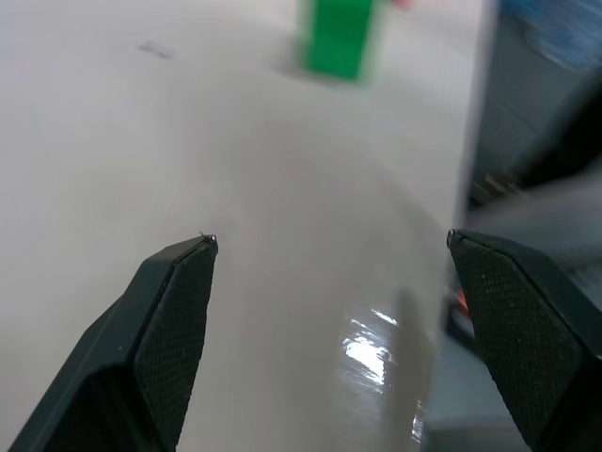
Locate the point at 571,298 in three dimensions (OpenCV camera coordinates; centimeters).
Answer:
(4.8, 1.3, 6.4)

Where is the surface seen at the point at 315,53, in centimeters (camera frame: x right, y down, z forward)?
(0.6, -8.0, 17.0)

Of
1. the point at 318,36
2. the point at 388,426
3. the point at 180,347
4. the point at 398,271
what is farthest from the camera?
the point at 318,36

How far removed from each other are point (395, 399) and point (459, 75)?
0.525ft

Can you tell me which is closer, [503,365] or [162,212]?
[503,365]

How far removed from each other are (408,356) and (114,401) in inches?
3.30

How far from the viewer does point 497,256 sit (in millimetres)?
80

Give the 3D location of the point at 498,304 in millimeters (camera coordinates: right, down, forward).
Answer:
(42, 17, 78)

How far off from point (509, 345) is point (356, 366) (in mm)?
47

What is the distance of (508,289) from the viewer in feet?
0.25

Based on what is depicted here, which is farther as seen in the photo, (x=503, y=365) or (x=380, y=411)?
(x=380, y=411)

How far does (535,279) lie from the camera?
0.226ft

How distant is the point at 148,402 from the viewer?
0.198 ft

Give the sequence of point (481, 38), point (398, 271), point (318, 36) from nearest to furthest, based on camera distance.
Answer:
1. point (398, 271)
2. point (318, 36)
3. point (481, 38)

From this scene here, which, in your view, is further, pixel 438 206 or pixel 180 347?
pixel 438 206

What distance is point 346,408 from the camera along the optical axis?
102mm

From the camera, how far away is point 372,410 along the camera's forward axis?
0.338ft

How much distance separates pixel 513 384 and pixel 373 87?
14.2cm

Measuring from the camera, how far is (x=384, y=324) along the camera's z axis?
0.12 m

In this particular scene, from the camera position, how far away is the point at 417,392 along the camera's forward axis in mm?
108

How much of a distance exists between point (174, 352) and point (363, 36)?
0.483 ft

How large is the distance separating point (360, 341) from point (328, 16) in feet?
0.43

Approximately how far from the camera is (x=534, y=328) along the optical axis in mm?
66
